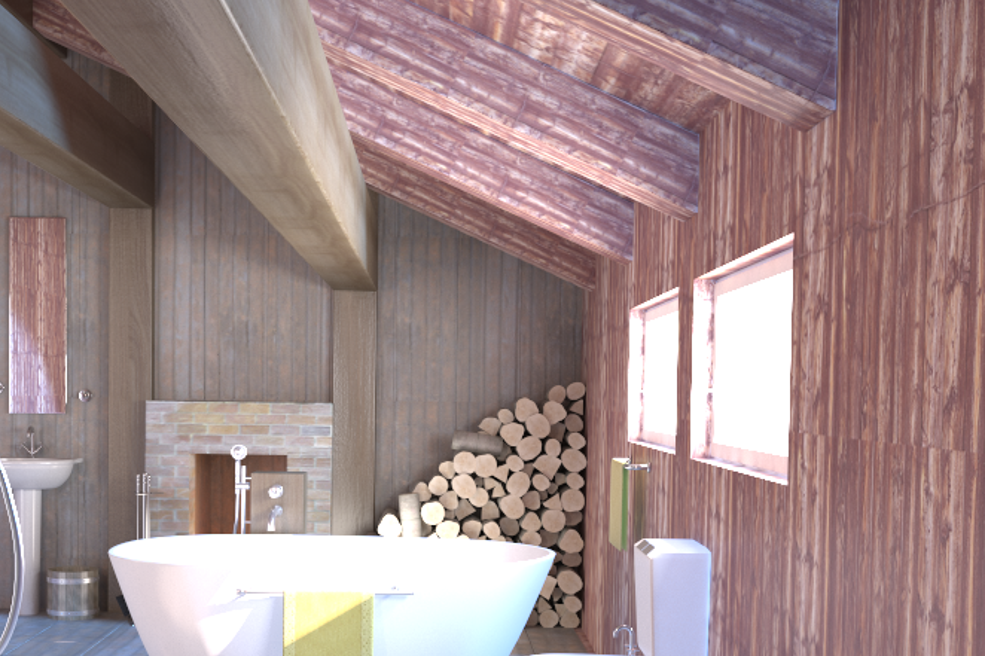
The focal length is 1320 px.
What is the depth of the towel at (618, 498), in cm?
545.9
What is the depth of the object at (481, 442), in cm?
770.6
